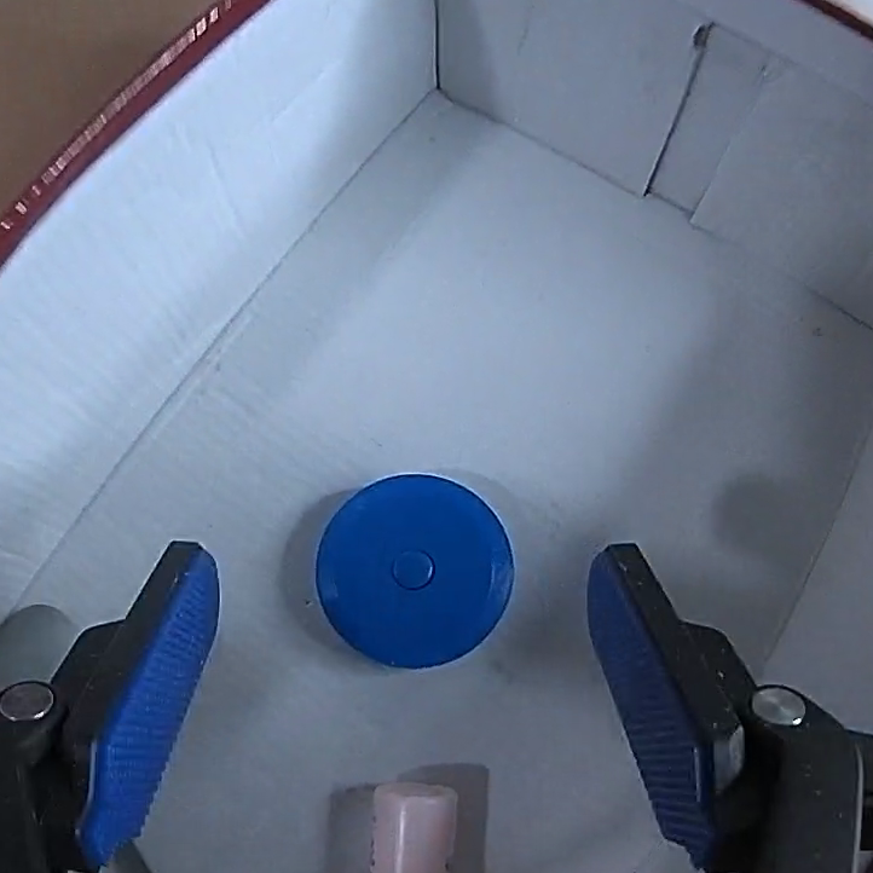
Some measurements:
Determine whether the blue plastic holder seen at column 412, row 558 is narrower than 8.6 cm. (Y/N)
Y.
